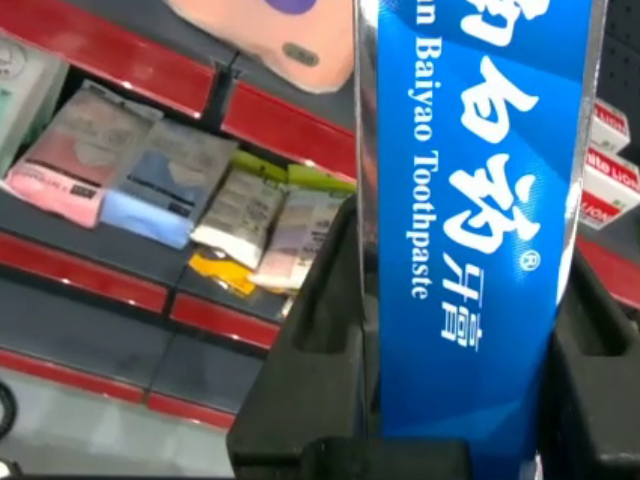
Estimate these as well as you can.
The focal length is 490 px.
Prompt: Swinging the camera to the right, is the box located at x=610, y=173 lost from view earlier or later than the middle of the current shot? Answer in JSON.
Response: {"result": "later"}

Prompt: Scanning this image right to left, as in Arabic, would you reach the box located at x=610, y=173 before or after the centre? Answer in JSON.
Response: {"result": "before"}

